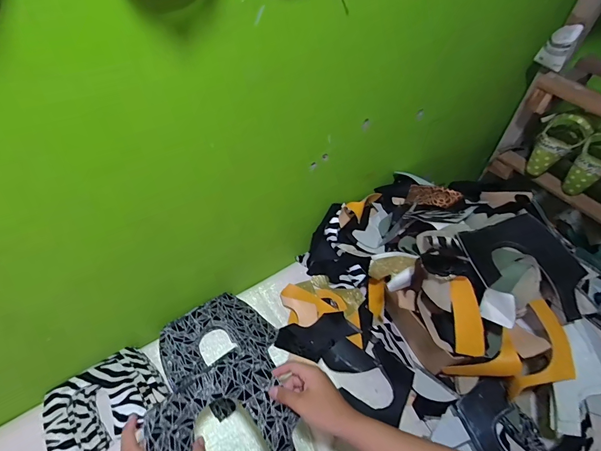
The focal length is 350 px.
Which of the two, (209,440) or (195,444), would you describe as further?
(209,440)

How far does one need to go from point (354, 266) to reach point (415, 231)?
0.134 metres

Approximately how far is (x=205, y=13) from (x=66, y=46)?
0.125 meters

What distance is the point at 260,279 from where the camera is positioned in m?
0.754

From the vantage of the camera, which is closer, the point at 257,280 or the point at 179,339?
the point at 179,339

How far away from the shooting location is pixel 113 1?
0.934 feet

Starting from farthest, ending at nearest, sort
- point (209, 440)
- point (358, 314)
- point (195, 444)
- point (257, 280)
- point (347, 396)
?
point (257, 280)
point (358, 314)
point (347, 396)
point (209, 440)
point (195, 444)

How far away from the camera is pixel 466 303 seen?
1.822 feet

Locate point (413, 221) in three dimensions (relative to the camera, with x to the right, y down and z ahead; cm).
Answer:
(21.5, -0.7, 67.7)

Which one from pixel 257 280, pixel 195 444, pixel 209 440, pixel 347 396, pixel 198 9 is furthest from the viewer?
pixel 257 280

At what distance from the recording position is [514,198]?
2.224ft

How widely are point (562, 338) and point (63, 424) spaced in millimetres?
780

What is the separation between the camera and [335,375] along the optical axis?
0.637 meters

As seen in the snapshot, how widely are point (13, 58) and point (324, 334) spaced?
0.582m

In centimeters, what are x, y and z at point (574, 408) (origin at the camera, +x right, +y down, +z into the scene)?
(40.2, 26.7, 52.3)

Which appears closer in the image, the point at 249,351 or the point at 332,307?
the point at 249,351

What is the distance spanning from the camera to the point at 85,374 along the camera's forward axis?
0.583 m

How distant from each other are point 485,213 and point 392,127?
0.270 meters

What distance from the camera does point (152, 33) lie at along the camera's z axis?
0.318 m

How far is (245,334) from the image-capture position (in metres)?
0.641

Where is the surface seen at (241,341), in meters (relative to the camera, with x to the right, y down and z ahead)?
(-0.107, 0.209, 0.633)

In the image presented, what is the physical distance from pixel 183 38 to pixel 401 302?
0.504 m

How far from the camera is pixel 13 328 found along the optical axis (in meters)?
0.436
